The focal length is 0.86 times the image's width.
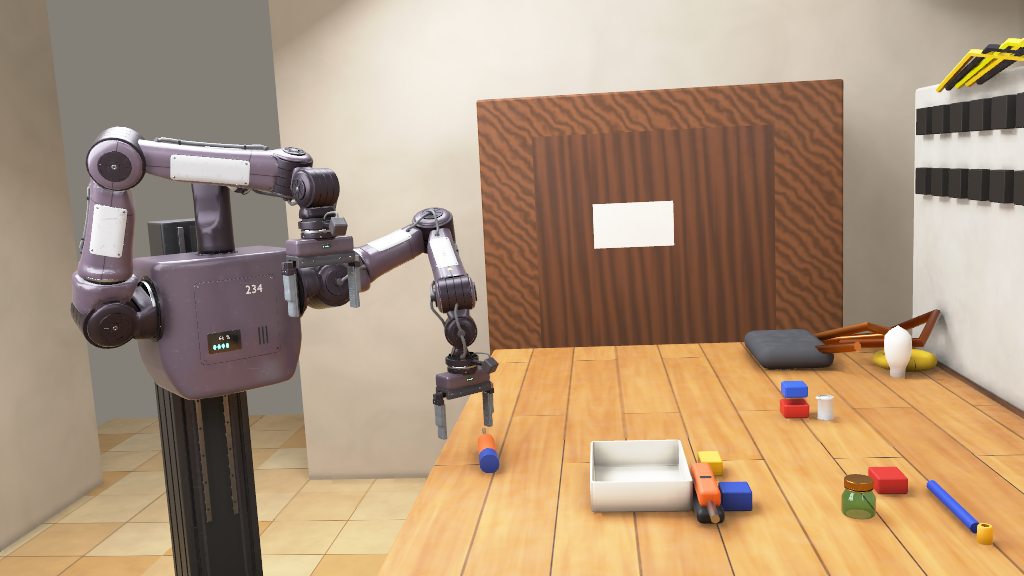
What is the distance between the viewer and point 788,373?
236.3cm

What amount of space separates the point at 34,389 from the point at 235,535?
2.03 metres

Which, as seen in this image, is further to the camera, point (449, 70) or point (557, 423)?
point (449, 70)

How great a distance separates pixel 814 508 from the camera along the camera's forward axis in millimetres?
1471

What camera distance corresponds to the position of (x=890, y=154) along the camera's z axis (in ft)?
11.41

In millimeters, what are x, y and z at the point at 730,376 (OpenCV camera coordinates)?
(581, 235, 2363)

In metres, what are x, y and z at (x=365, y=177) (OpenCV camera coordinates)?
(-0.607, -0.458, 3.681)

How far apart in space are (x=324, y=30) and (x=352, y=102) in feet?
1.01

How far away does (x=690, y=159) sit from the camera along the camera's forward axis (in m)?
2.99

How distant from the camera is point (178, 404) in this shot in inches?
73.10

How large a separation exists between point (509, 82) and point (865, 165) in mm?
1444

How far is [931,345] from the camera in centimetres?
243.3

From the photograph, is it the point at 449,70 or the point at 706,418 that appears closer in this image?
the point at 706,418

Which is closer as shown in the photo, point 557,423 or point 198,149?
point 198,149

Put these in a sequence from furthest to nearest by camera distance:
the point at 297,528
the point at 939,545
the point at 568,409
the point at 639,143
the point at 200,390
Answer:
1. the point at 297,528
2. the point at 639,143
3. the point at 568,409
4. the point at 200,390
5. the point at 939,545

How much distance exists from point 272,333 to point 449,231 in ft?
1.57

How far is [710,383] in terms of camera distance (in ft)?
7.55

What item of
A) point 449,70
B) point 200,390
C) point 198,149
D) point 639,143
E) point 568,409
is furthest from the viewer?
point 449,70

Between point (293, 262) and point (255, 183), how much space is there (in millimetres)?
160

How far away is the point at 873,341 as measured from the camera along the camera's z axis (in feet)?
7.74

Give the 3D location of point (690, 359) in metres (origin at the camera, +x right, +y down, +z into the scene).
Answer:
(0.519, 0.208, 2.581)

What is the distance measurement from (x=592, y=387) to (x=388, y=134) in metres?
1.75

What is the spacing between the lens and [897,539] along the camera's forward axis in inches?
52.79
